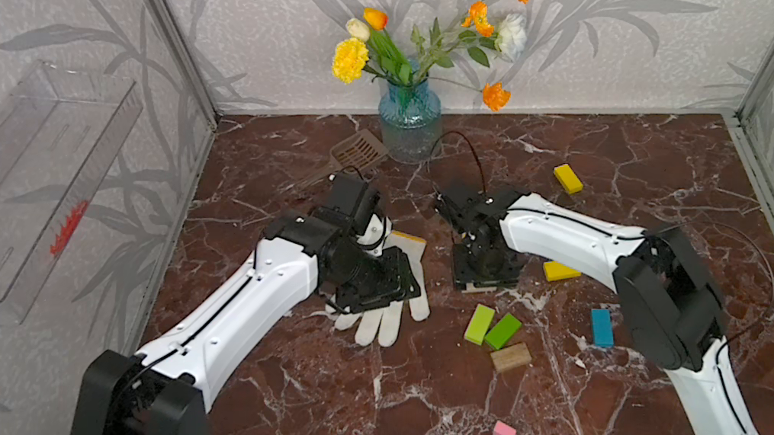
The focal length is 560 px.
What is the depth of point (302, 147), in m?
1.180
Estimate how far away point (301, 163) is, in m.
1.154
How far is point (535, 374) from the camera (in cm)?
87.4
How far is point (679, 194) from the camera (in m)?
1.101
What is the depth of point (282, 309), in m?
0.552
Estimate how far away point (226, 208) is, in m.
1.083
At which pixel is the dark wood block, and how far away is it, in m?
(515, 356), 0.882 m
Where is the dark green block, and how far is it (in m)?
(502, 334), 0.907 m
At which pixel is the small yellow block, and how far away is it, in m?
(563, 171), 1.127 m
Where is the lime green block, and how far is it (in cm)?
(482, 317), 92.5 cm
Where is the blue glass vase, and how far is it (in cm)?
(419, 145), 116.8 cm
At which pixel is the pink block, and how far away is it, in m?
(503, 434), 0.768 m
